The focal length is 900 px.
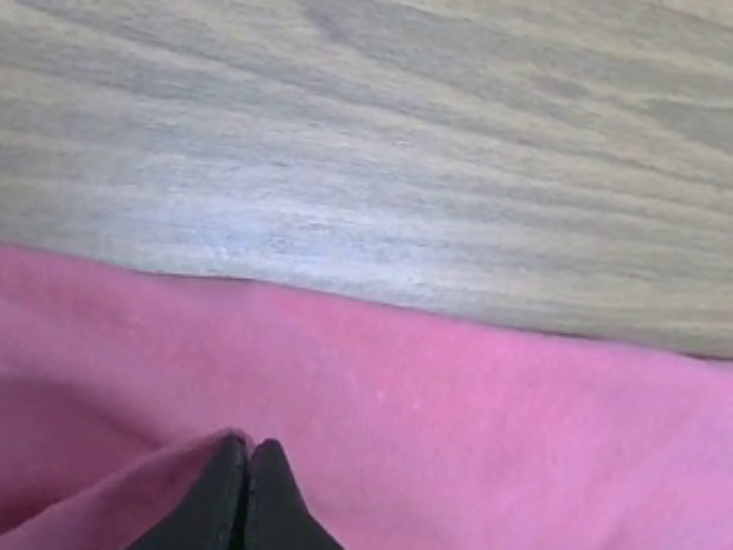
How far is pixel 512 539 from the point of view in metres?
0.26

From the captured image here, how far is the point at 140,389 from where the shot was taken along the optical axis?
0.653 ft

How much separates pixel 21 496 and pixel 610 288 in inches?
6.87

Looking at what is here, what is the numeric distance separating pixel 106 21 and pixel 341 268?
78 mm

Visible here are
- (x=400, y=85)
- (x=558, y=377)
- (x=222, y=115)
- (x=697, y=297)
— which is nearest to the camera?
(x=222, y=115)

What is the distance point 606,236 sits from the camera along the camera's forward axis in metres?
0.27

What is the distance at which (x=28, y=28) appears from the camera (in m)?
0.18

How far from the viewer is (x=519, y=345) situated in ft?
0.82

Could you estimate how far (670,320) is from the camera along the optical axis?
28.6cm

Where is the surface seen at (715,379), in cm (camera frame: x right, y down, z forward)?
(11.0, 3.4, 29.2)

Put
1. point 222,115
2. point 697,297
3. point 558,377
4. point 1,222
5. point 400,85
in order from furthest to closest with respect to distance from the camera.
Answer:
1. point 697,297
2. point 558,377
3. point 400,85
4. point 222,115
5. point 1,222

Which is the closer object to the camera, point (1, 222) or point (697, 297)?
point (1, 222)

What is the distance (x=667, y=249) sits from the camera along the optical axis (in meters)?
0.28

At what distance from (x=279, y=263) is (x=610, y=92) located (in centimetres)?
11.3

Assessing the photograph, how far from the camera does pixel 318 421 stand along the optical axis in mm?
222

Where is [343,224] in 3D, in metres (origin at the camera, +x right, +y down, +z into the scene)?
(-0.006, -0.012, 0.220)

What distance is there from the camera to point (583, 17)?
25.4 cm

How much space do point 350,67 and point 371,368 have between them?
0.07m

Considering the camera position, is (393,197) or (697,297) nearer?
(393,197)

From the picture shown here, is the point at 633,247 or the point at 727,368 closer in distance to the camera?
the point at 633,247

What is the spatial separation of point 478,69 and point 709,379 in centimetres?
12.8

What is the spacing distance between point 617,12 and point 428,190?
7.9 centimetres

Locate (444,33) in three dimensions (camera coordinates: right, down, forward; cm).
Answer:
(1.9, -6.0, 23.0)
